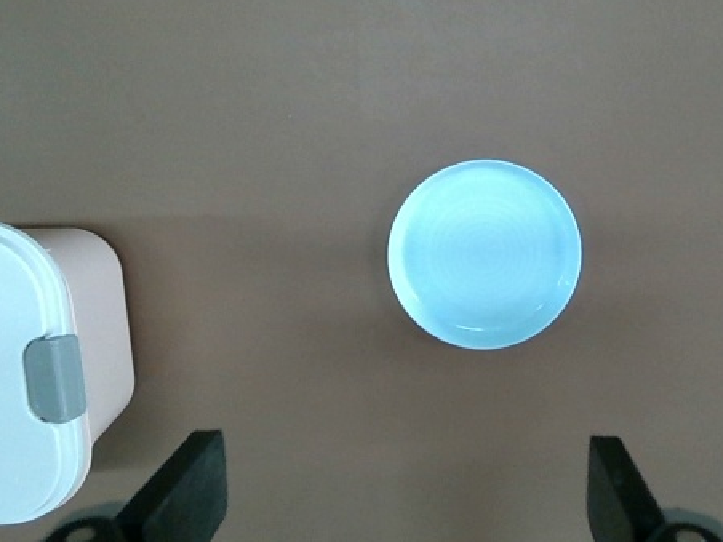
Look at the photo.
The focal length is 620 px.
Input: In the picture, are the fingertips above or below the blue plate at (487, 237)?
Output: Below.
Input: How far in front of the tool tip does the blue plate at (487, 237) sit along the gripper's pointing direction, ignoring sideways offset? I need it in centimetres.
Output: 43.9 cm.
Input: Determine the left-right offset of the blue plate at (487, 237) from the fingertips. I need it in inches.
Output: 1.9 in right.
